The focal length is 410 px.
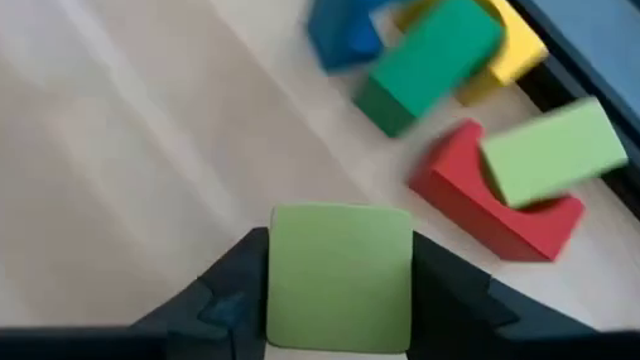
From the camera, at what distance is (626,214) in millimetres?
210

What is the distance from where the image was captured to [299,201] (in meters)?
0.184

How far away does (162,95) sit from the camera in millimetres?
183

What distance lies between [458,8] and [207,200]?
0.138 metres

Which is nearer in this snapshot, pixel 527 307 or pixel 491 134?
pixel 527 307

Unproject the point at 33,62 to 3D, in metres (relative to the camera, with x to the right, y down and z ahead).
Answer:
(-0.132, -0.054, 0.176)

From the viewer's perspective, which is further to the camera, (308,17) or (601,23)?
(601,23)

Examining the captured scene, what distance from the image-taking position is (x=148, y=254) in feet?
0.552

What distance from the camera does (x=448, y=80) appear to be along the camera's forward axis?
0.175m

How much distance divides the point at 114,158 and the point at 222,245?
6.2 centimetres

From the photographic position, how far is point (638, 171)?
195mm

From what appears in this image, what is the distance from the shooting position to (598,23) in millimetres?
228

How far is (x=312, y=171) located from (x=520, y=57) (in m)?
0.103

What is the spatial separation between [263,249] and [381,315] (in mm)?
28

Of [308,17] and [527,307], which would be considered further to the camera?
[308,17]

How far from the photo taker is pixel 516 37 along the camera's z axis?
18.6cm

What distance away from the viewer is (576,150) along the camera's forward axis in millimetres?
179

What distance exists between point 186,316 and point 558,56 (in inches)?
8.32

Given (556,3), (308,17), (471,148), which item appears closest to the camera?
(471,148)

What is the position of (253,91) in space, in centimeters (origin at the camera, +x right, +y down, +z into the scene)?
(-3.2, -4.2, 19.1)

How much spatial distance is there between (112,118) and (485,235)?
0.573 feet

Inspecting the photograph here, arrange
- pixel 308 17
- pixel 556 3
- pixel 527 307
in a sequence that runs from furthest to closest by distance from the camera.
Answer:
pixel 556 3
pixel 308 17
pixel 527 307

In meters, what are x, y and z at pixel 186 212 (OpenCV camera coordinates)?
(-0.059, 0.014, 0.175)
